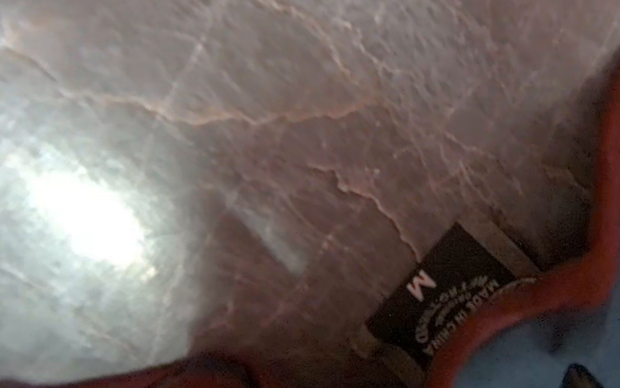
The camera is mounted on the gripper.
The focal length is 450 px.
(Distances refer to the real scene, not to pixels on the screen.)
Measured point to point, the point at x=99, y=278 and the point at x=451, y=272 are 72 millimeters apart.
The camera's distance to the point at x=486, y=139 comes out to 91 millimeters.
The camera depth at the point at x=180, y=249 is 98 millimeters.
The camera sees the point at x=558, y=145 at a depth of 92 millimeters.
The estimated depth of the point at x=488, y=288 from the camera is 105 millimeters.
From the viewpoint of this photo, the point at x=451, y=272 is 102 millimeters away.
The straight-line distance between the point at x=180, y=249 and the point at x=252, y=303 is 18 millimeters.
